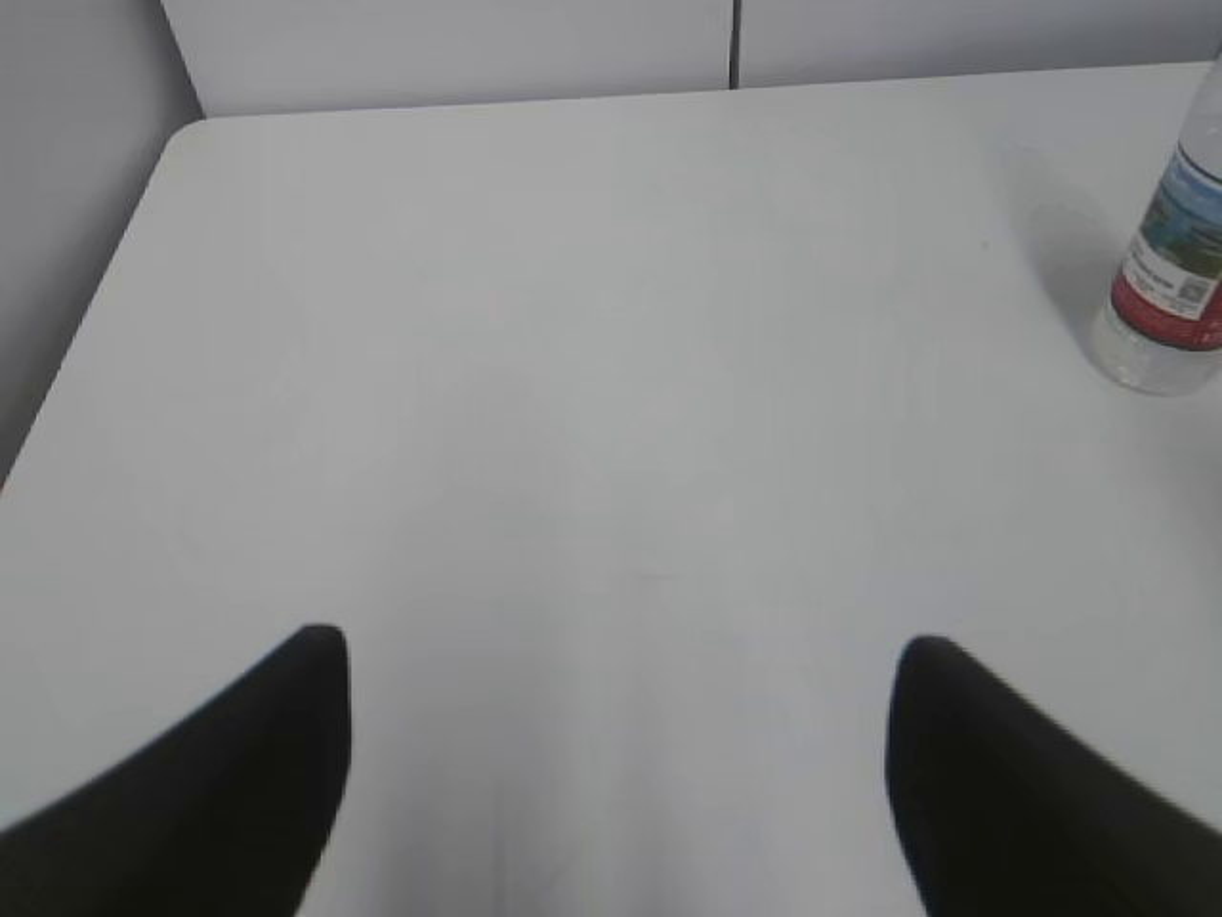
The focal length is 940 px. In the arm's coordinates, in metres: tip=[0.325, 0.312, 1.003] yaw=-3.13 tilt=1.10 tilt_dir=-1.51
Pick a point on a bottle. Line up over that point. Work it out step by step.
Bottle: pixel (1175, 268)
Where the gripper would land: below the image
Offset right in the image: about 0.223 m
Offset up in the image: about 0.271 m
Image right, in the arm's axes = (cos(yaw), sin(yaw)) = (cos(-3.13), sin(-3.13)) = (-1.000, -0.012)
Image up, in the arm's axes = (-sin(yaw), cos(yaw)) = (0.012, -1.000)
Move = offset right * image right + offset up * image up = 0.223 * (-1.000, -0.012) + 0.271 * (0.012, -1.000) = (-0.220, -0.274) m
New position = tip + move = (0.325, 0.312) + (-0.220, -0.274) = (0.105, 0.038) m
Distance to move = sqrt((-0.220)^2 + (-0.274)^2) = 0.351 m
Lined up before the move (within 0.02 m)? 0.351 >= 0.02, so no
